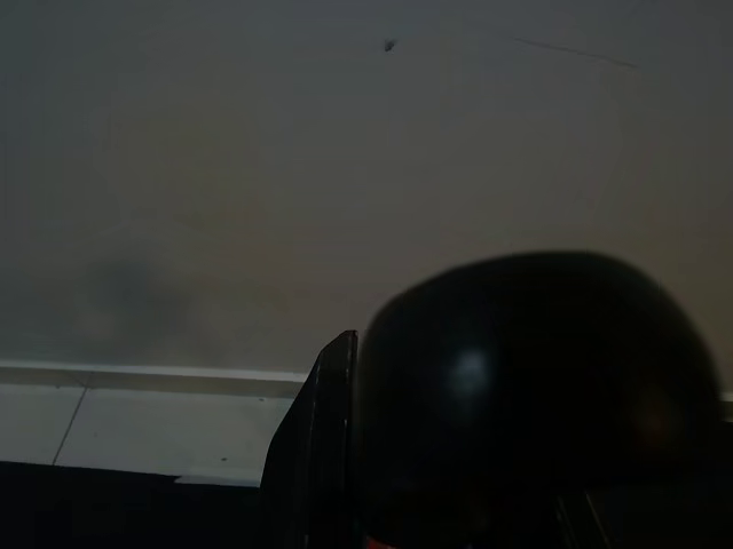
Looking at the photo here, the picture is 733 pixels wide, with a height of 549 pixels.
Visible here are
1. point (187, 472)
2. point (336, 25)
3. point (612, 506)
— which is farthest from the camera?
point (187, 472)

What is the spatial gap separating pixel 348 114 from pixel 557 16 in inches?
6.38

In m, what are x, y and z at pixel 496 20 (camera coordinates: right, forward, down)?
(0.084, 0.309, -0.169)

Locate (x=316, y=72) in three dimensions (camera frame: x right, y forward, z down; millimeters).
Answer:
(-40, 349, -151)

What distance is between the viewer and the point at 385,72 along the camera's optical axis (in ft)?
1.130

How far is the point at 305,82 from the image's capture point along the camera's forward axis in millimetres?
357

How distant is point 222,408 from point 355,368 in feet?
2.811

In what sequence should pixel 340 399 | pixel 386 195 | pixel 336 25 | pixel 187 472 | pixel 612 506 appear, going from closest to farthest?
pixel 612 506, pixel 340 399, pixel 336 25, pixel 386 195, pixel 187 472

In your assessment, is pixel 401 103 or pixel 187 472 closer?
pixel 401 103

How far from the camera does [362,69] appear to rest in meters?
0.344

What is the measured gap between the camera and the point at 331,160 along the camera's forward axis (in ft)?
1.351

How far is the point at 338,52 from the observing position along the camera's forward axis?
0.335 m

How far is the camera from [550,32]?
0.313 meters

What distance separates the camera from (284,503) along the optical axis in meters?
0.067

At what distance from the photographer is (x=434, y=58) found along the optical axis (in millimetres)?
333

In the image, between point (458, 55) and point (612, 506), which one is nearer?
point (612, 506)

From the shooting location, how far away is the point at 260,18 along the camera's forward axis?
32.3cm

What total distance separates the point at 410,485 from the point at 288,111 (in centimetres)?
35.2

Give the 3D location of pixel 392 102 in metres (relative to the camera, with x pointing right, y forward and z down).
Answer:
(0.017, 0.362, -0.133)

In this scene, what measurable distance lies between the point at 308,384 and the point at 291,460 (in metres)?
0.014

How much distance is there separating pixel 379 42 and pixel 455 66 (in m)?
0.057

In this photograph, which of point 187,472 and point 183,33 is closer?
point 183,33

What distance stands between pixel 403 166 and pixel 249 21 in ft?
0.538
